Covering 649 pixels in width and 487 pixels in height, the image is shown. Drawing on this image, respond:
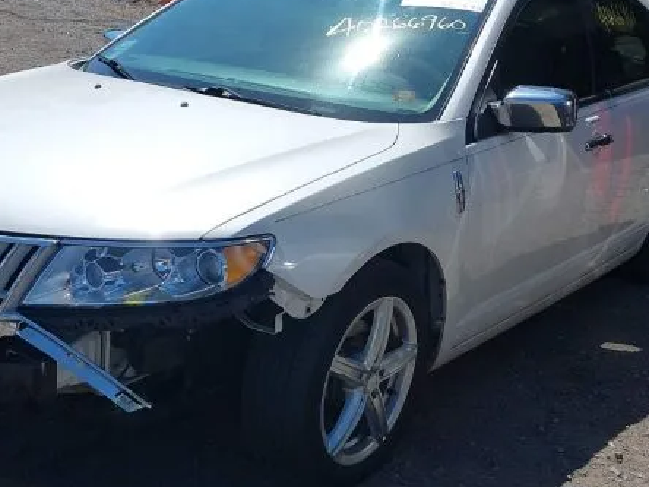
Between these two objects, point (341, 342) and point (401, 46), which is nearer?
point (341, 342)

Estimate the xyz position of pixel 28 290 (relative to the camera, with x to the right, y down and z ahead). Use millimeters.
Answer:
(-816, 129, 3091)

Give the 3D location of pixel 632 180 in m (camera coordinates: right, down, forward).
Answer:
(1.46, -0.30, 5.44)

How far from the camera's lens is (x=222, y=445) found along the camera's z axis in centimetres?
408

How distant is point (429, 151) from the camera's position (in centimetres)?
395

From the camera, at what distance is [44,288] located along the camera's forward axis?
10.1 ft

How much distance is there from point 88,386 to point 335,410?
3.16 ft

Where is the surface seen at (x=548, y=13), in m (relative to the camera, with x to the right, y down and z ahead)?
(0.97, -0.99, 4.93)

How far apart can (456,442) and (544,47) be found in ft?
5.61

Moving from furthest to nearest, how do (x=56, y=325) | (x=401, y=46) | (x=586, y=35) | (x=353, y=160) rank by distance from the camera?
(x=586, y=35) → (x=401, y=46) → (x=353, y=160) → (x=56, y=325)

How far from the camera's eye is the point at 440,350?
4218 millimetres

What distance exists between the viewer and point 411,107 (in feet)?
13.6

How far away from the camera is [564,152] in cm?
473

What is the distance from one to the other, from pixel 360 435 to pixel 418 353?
37 centimetres

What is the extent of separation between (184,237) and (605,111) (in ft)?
8.69

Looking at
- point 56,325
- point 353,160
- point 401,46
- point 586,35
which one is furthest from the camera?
point 586,35

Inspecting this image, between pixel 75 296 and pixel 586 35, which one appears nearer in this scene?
pixel 75 296

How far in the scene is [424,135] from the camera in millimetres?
3991

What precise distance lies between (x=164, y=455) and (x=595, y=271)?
2429mm

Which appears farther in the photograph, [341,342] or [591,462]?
[591,462]

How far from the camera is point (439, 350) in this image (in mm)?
4210

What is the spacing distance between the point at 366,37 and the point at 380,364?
1368 mm

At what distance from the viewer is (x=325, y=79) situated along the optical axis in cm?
429
